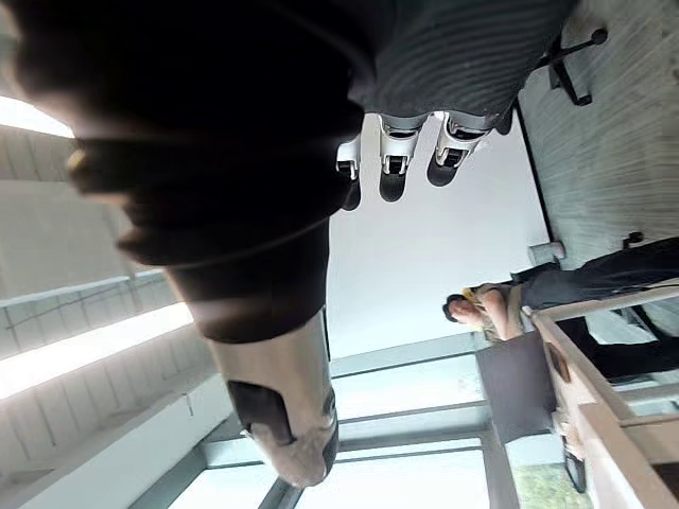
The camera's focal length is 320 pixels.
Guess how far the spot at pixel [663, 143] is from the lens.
approximately 115.0 centimetres
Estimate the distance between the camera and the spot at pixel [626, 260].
approximately 111.1 centimetres
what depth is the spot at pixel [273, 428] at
approximately 8.0 centimetres
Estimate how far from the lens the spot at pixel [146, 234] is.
approximately 5.3 centimetres
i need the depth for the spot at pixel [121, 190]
approximately 5.0 centimetres
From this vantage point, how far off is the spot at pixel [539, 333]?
approximately 100.3 centimetres
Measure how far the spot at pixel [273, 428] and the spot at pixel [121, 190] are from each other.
approximately 6.3 centimetres
